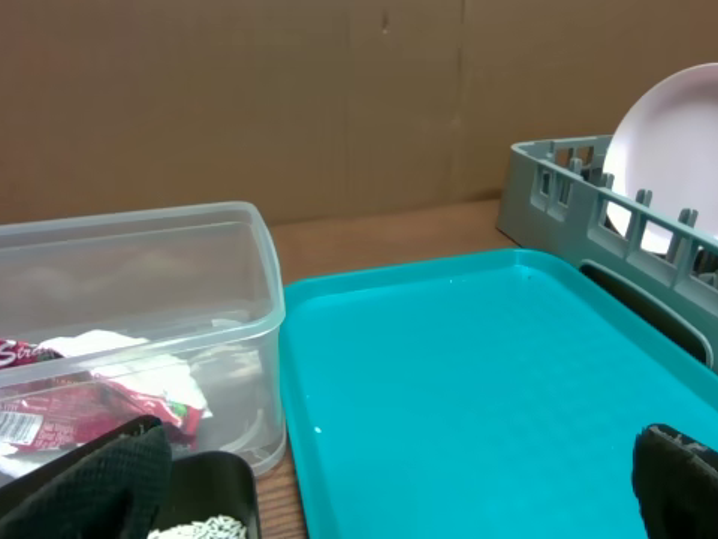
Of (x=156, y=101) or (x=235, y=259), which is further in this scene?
(x=156, y=101)

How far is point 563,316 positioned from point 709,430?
0.479 feet

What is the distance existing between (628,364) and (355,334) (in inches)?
8.76

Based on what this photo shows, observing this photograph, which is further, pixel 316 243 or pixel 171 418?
pixel 316 243

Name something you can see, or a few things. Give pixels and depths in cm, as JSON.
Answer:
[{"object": "table", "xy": [373, 238], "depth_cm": 58.1}]

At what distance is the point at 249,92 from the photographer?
0.543 metres

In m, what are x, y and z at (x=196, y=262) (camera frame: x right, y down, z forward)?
(-0.130, -0.005, 0.407)

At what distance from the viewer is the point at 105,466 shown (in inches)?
3.12

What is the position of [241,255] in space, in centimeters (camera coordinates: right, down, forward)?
(-9.5, -1.2, 40.9)

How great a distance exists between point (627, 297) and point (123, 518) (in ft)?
1.430

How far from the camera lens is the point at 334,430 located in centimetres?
32.5

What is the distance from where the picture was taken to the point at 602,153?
2.004 ft

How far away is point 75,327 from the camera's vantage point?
409 mm

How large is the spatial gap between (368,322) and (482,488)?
0.599ft

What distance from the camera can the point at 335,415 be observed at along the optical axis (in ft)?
1.100

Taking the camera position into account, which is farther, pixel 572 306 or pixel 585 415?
pixel 572 306

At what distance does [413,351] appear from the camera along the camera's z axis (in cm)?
39.2

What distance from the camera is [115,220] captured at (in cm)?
38.0
